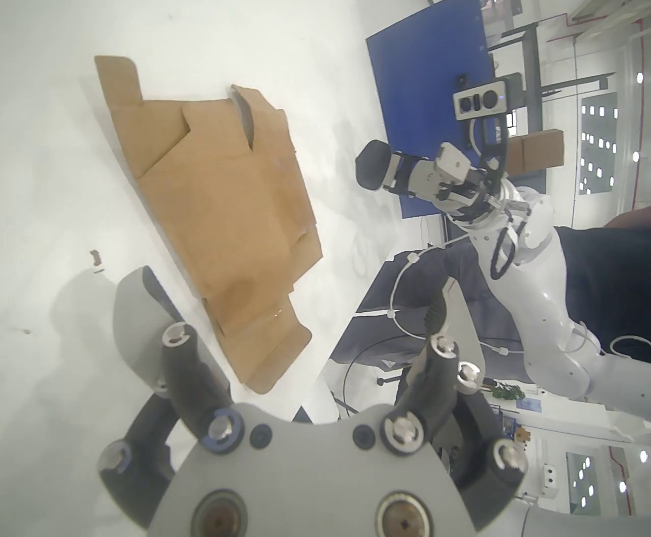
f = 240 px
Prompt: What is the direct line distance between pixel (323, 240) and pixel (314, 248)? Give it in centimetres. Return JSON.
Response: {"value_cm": 2.5}

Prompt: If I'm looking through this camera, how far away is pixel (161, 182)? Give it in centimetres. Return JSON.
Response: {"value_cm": 14.0}

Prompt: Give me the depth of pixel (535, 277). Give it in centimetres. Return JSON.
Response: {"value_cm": 34.2}

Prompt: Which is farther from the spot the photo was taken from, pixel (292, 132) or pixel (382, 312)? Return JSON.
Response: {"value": "pixel (382, 312)"}

